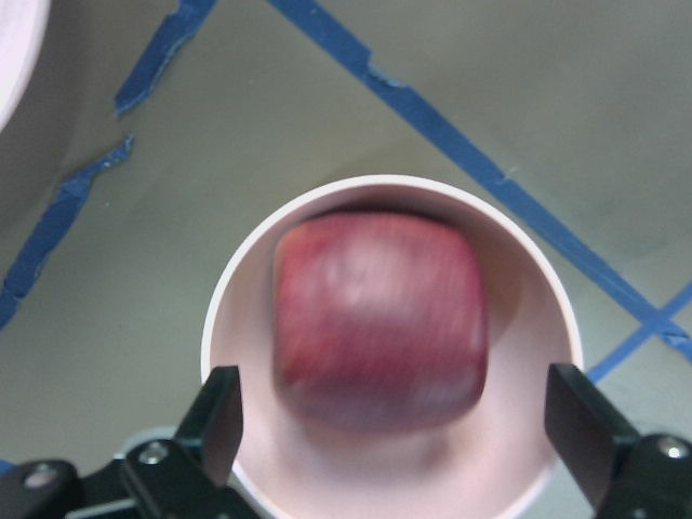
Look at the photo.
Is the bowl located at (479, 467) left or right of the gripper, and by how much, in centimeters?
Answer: right: 3.3
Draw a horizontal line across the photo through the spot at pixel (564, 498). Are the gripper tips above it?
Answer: yes
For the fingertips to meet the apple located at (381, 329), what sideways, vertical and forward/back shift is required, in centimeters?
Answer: left: 0.4, up: 1.9, back: 0.7
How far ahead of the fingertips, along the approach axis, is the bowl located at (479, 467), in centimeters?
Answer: 1.4
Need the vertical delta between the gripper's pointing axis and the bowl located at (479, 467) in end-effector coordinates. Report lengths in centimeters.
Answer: down: 4.0
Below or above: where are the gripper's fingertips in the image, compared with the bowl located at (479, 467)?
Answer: above
